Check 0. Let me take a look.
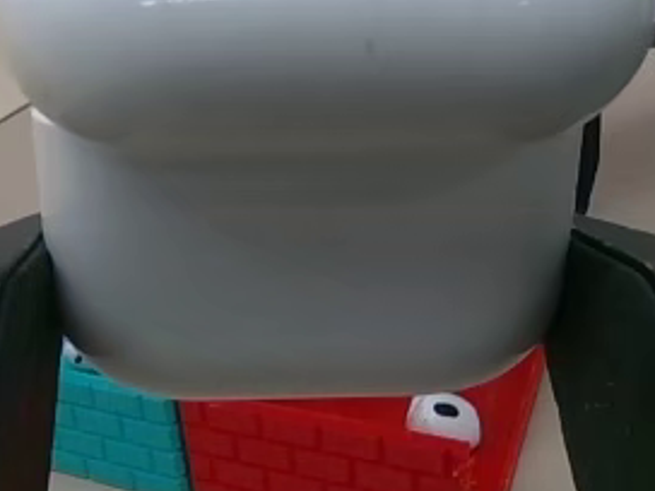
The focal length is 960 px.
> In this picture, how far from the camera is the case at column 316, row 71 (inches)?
2.7
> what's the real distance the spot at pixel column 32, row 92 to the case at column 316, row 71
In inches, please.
0.9
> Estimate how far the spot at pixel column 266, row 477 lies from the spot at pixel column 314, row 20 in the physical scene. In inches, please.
6.5
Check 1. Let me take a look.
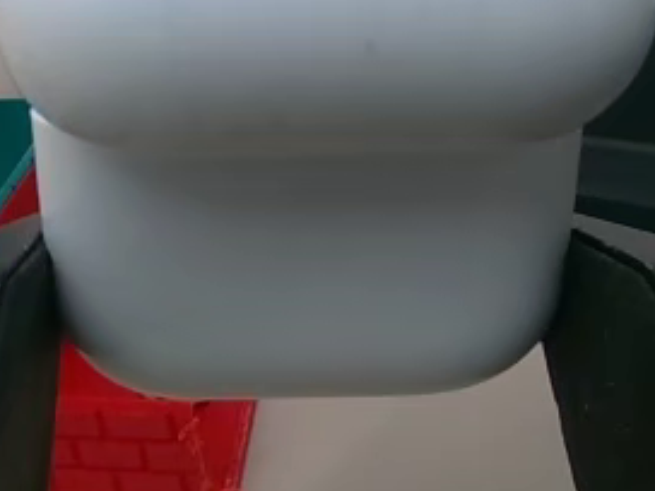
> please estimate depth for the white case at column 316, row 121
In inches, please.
2.8
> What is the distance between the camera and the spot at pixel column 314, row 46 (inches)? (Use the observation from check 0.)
2.7
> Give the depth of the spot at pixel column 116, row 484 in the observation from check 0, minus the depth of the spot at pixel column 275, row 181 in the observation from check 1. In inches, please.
6.0
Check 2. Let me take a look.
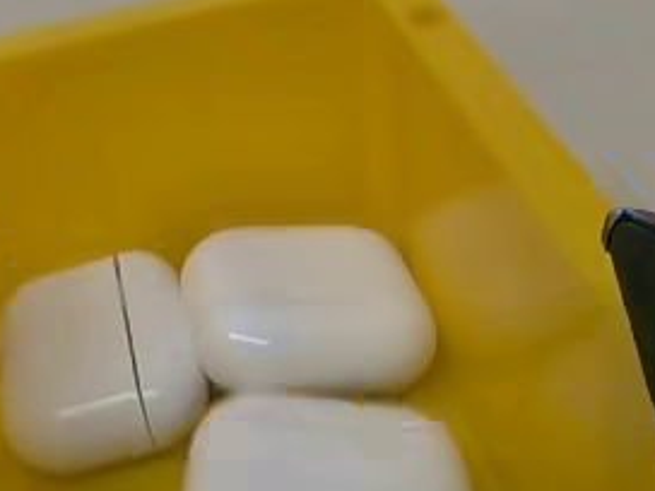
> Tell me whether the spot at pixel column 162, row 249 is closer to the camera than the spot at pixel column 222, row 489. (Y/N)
N
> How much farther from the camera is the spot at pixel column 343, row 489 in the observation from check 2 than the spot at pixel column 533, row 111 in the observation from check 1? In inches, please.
3.7
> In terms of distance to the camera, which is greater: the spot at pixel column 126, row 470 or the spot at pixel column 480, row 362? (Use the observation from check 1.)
spot at pixel column 126, row 470
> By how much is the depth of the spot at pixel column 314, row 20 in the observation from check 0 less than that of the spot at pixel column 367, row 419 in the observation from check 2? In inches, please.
4.4
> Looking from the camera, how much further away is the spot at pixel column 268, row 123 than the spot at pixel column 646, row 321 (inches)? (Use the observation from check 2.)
4.2
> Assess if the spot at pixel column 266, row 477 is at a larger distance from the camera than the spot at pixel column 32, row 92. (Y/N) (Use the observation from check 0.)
Y
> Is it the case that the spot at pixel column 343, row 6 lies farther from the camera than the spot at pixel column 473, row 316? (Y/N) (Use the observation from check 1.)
N
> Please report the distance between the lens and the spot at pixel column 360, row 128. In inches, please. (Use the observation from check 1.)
2.8
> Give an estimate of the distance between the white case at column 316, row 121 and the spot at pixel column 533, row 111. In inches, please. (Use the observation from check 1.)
0.6
